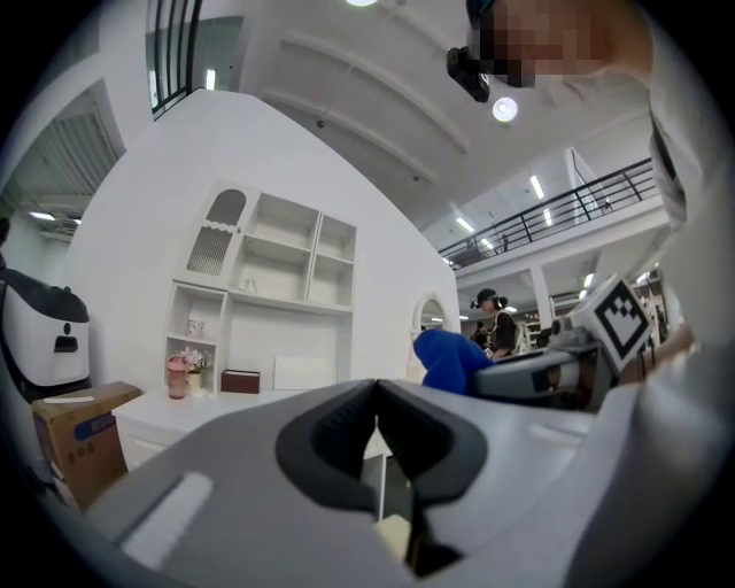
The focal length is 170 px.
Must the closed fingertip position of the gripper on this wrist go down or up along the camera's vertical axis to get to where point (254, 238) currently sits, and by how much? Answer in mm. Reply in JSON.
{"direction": "up", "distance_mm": 366}

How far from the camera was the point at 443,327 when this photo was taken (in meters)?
1.925

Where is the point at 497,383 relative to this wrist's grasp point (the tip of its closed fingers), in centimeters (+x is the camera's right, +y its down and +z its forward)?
(10.3, 2.5, 1.2)

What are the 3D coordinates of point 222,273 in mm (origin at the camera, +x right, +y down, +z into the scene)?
(-737, -99, 686)

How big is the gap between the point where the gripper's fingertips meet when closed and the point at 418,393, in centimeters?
2.9

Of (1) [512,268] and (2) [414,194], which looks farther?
(2) [414,194]

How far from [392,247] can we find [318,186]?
2.995ft

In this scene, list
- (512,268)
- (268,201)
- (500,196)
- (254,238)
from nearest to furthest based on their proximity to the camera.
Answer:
(254,238)
(268,201)
(512,268)
(500,196)

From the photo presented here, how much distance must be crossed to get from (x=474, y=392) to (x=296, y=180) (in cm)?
172.4

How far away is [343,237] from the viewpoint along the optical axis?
1.349 m

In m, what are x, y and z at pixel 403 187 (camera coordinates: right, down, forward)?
(0.981, -3.332, 4.844)

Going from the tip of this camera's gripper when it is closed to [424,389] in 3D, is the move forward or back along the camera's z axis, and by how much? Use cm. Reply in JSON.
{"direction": "back", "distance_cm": 1.9}

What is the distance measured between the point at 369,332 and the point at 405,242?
109.8cm

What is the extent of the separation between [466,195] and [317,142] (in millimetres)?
4862

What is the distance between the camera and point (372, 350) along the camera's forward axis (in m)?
1.317

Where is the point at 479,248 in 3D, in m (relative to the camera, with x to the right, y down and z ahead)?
(2.816, -1.196, 4.028)

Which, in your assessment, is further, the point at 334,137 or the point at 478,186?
the point at 478,186

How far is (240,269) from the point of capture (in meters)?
0.882

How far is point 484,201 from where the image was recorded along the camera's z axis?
14.622 ft

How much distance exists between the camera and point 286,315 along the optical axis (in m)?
1.061

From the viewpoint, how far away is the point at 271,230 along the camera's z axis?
1101 mm

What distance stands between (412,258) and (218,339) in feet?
5.894

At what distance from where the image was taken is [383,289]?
59.23 inches

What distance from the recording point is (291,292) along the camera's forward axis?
1.104 metres

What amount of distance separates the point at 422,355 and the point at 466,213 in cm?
631.9

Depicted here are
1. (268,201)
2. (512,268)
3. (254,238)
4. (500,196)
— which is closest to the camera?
(254,238)
